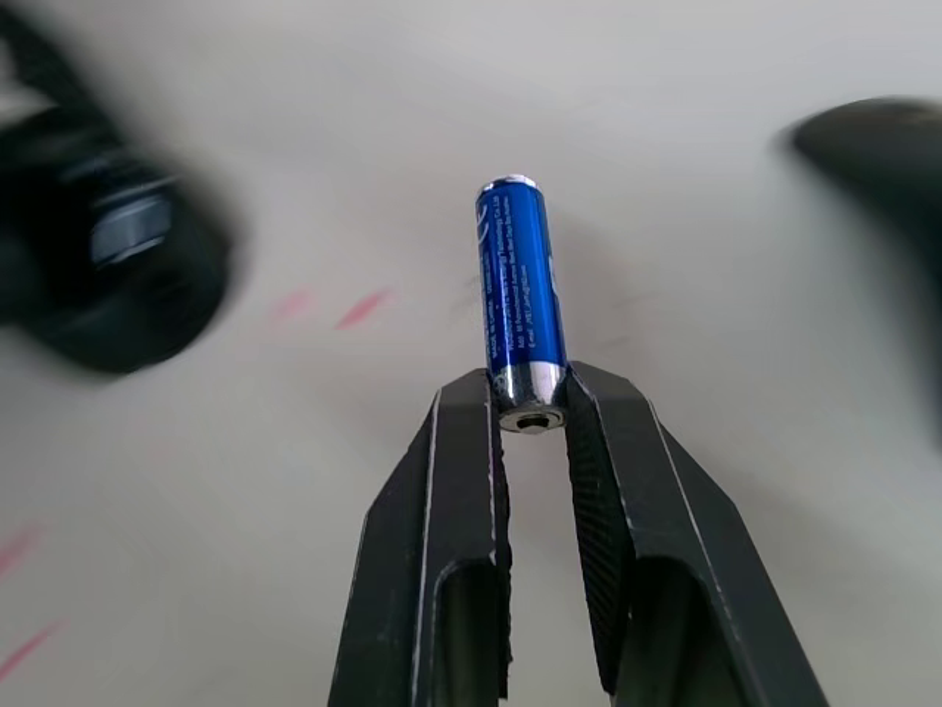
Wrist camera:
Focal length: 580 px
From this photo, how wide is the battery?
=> 13 mm
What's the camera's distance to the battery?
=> 103 mm
